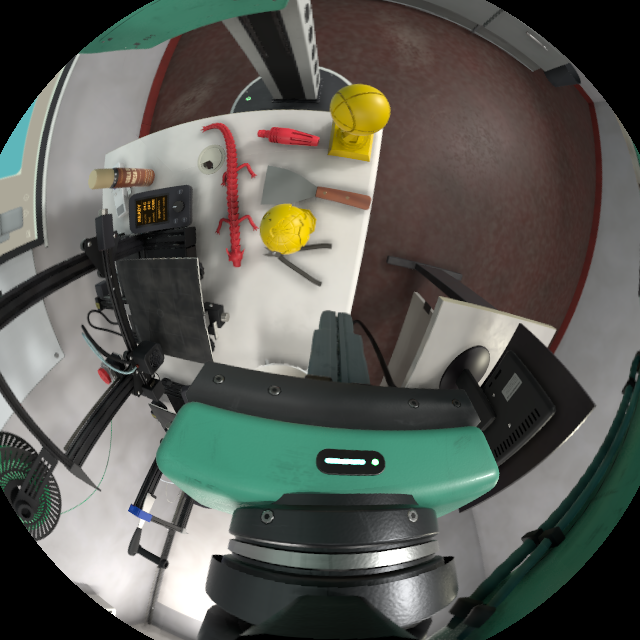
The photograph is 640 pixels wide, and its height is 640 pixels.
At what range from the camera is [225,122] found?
0.922 ft

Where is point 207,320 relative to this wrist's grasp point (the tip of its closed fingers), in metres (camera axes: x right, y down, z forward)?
(-0.227, -0.001, 0.215)

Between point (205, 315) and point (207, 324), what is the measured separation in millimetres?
21

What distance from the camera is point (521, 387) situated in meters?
0.314

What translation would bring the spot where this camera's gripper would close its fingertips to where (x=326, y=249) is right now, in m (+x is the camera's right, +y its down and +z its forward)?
(0.002, -0.141, 0.247)

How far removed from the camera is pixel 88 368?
0.732m

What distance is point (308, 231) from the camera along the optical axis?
248 mm

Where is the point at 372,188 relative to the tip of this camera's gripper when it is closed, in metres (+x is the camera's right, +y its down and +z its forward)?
(0.088, -0.251, 0.186)

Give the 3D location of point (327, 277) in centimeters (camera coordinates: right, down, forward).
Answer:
(1.5, -8.7, 43.9)

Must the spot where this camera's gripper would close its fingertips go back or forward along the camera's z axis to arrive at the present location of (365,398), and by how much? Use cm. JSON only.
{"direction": "back", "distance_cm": 9.3}

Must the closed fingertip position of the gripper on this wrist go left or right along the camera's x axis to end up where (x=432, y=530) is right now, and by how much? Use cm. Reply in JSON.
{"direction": "right", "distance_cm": 1.6}

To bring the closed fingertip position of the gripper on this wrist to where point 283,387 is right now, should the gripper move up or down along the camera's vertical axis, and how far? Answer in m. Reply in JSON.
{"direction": "down", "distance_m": 0.021}

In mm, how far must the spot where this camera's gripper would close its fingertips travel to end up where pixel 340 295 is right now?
299

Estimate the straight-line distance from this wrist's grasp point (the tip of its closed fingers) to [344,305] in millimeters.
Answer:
307

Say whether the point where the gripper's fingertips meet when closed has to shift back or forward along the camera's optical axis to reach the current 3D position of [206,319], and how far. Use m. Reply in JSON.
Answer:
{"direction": "forward", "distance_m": 0.209}

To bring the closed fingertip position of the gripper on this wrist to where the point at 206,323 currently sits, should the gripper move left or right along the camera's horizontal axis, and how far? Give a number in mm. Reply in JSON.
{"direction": "left", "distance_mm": 227}

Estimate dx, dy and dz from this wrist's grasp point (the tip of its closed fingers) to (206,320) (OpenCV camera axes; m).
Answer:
(-0.226, -0.001, 0.209)

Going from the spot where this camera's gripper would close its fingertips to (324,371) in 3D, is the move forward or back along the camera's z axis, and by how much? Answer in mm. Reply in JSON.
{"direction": "back", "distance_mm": 65}
